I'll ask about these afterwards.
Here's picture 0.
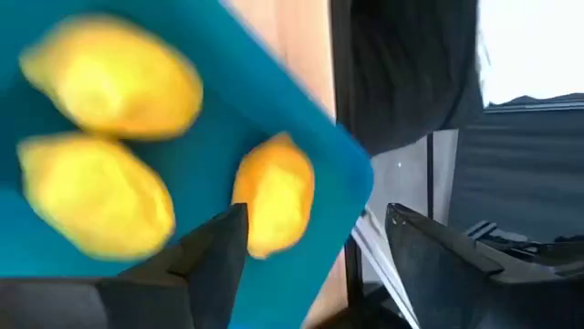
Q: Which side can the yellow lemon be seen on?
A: left
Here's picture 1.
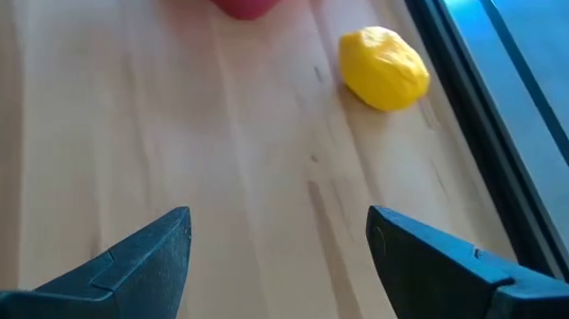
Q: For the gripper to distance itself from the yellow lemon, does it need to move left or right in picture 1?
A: left
